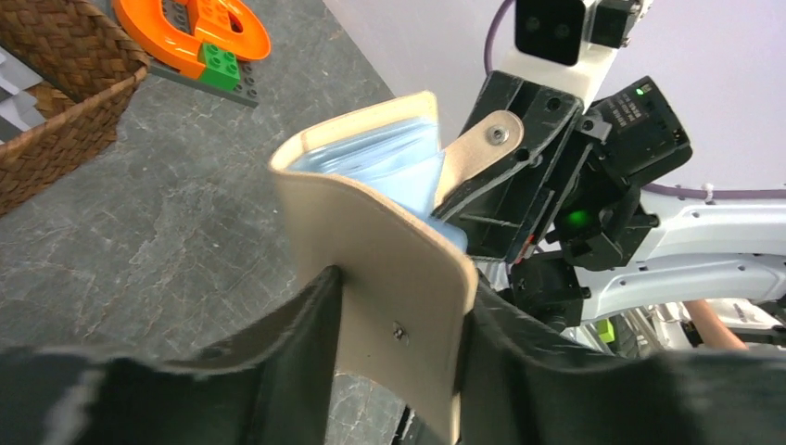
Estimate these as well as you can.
Suppose the picture is rotated 180 degrees. Which side of the gripper would the small coloured brick block at x=221, y=69 then be on, right or left? right
If a spotlight crossed the photo starting at the left edge, would it light the small coloured brick block at x=221, y=69 before or after lighting the centre? before
To turn away from the basket at x=61, y=36, should the wrist camera pan right or left? right
